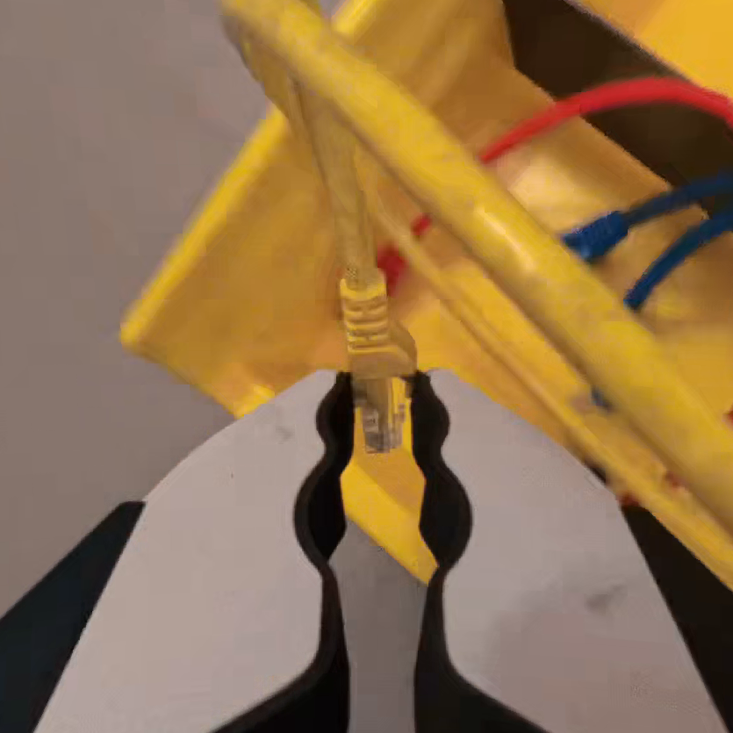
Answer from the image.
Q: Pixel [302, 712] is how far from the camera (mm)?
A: 67
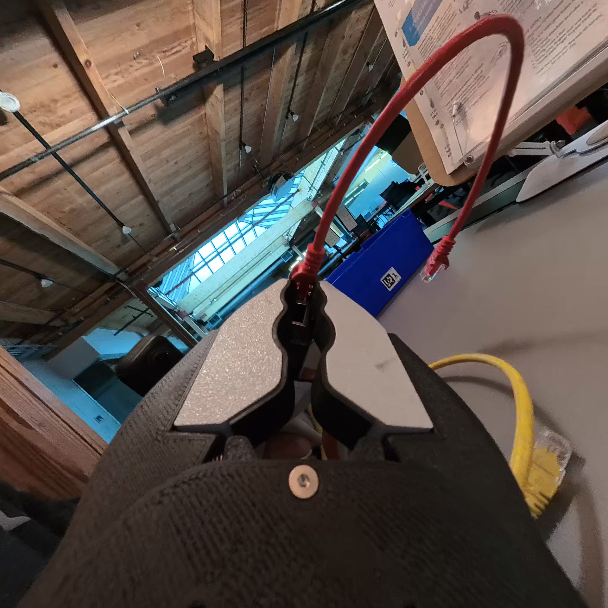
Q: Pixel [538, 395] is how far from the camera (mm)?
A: 151
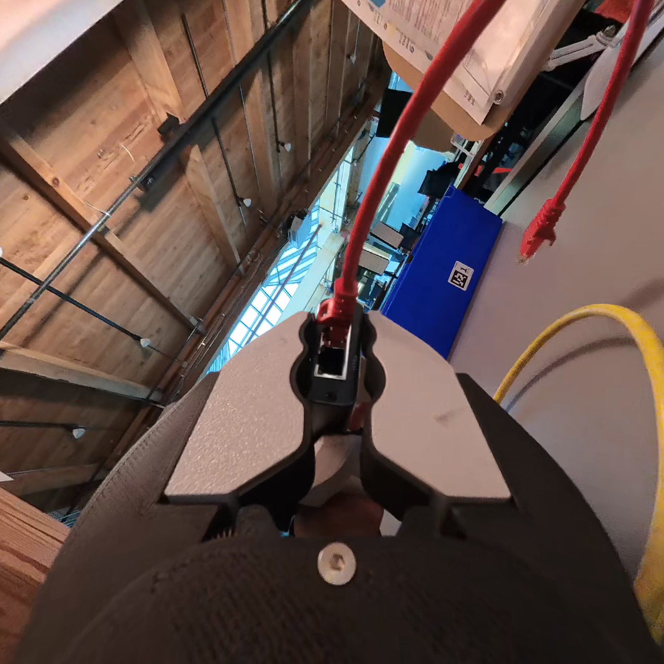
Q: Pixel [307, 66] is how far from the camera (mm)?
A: 4699
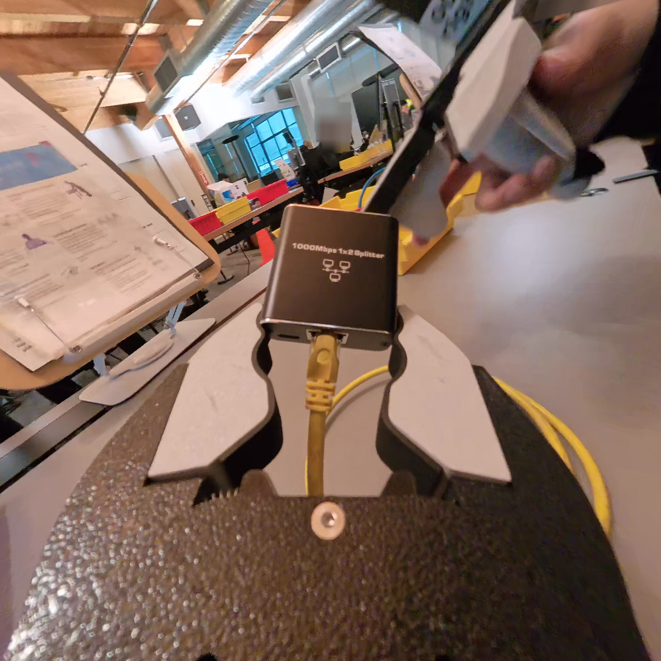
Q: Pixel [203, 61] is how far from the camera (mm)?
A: 4020
